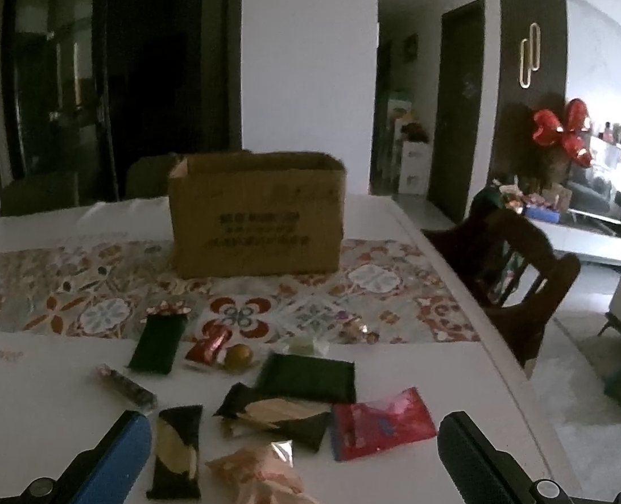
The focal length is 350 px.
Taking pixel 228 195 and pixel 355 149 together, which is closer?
pixel 228 195

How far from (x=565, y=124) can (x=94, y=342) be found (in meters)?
3.086

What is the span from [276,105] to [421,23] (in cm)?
315.7

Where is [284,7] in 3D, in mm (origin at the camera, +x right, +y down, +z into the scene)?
(-97, -1098, 1278)

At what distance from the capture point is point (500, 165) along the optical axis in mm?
2361

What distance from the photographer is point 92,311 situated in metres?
0.398

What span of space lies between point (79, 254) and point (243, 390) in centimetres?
49.0

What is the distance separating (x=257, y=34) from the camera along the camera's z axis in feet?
4.354

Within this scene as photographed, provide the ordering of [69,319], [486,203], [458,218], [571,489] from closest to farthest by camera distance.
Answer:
1. [571,489]
2. [69,319]
3. [486,203]
4. [458,218]

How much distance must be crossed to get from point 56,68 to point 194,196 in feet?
6.041

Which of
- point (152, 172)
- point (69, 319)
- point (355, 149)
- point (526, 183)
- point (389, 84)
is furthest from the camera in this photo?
point (389, 84)

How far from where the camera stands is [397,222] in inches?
28.31

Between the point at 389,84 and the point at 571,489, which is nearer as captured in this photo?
the point at 571,489

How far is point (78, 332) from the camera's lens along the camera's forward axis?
356 millimetres

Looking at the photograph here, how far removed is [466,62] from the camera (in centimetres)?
259.7

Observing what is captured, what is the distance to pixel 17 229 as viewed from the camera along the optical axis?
72.3cm

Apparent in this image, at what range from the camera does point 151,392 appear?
0.283 metres

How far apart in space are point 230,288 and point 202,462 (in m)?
0.263

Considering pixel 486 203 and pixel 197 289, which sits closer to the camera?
pixel 197 289

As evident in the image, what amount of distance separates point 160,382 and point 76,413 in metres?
0.091

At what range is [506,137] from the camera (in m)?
2.262

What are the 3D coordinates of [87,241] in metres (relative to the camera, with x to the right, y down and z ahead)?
(-0.452, -0.038, 0.615)

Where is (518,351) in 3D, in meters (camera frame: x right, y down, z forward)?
(0.353, 0.153, 0.499)
